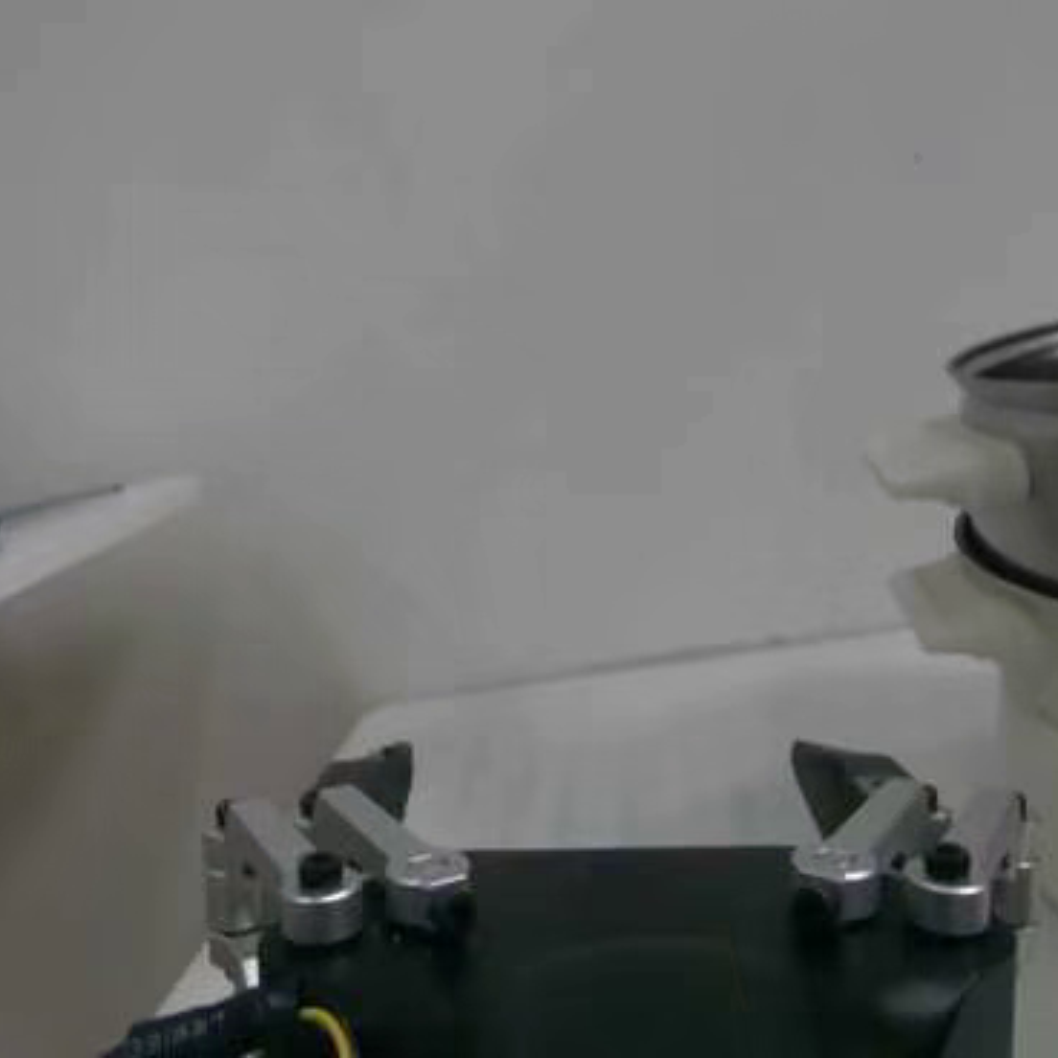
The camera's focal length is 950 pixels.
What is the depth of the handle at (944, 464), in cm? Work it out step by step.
Real size ≈ 5.6 cm
Edges: (869, 464), (1024, 464)
Size in the image = 1024 − 869 = 155 px
Depth = focal length × real size ÷ size in the image = 950 × 5.6 ÷ 155 = 34.3 cm
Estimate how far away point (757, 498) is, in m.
0.69
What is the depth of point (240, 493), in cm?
72.9
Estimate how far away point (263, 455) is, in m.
0.72
